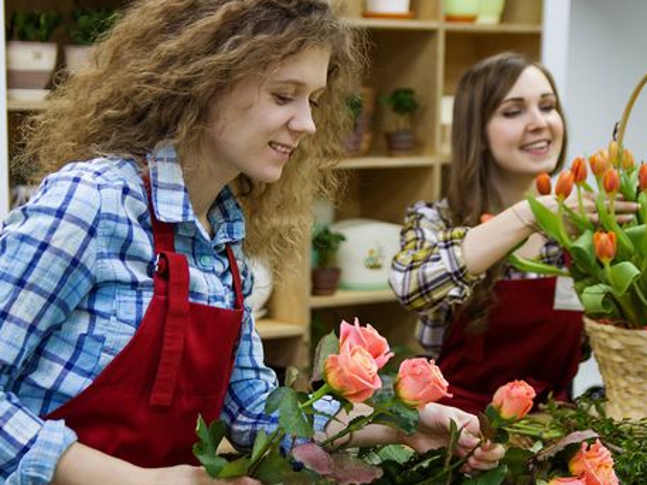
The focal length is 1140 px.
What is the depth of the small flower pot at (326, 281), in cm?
332.0
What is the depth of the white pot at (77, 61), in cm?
294.1
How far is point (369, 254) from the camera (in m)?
3.40
